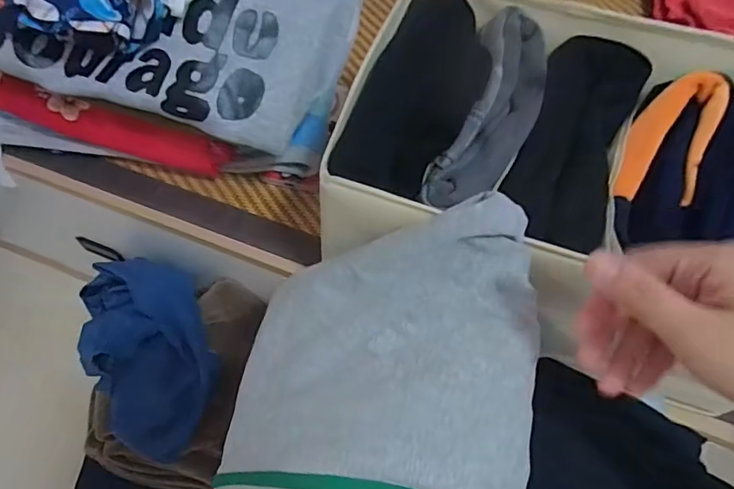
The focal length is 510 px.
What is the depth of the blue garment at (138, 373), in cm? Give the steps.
Edges: (120, 260), (174, 462)
Physical span ≈ 26.1 cm
Apparent span = sqrt((174 - 120)^2 + (462 - 260)^2) = 209 px
Depth = focal length * physical span / apparent span = 510 * 26.1 / 209 = 63.7 cm
